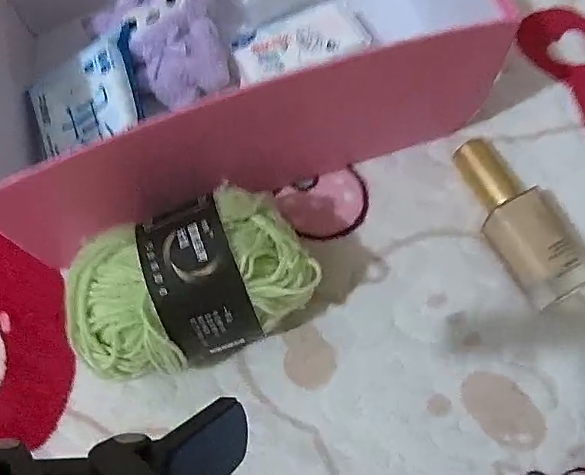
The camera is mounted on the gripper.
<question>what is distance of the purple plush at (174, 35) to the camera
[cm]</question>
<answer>Measured from the camera, the purple plush at (174, 35) is 35.1 centimeters away.</answer>
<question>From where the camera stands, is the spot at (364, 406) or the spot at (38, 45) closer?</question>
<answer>Weighing the spot at (364, 406) against the spot at (38, 45) for camera distance, the nearer is the spot at (364, 406).</answer>
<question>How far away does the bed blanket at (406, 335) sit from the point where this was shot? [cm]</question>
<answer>The bed blanket at (406, 335) is at a depth of 30.7 centimeters.</answer>
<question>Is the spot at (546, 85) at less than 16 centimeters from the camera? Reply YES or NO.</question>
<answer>NO</answer>
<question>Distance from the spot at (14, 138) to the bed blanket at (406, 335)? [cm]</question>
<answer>The distance from the bed blanket at (406, 335) to the spot at (14, 138) is 26.2 centimeters.</answer>
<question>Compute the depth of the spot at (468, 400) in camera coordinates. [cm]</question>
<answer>The distance from the camera to the spot at (468, 400) is 28.9 centimeters.</answer>
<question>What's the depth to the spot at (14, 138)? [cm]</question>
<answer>Along the camera's viewing axis, the spot at (14, 138) is 32.3 centimeters out.</answer>
